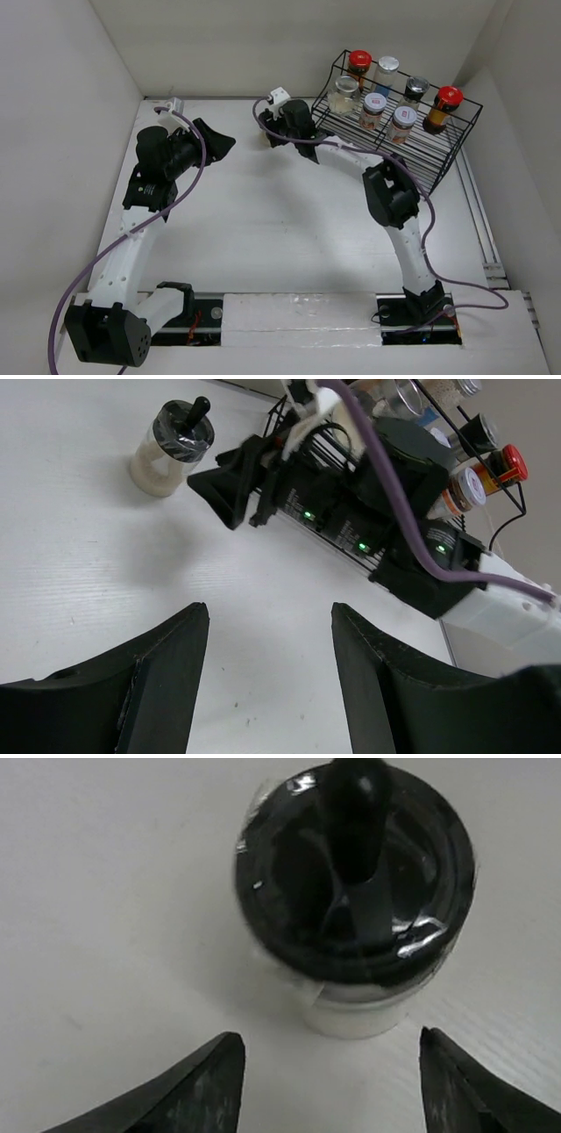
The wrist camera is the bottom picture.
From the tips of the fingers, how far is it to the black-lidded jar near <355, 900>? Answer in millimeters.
41
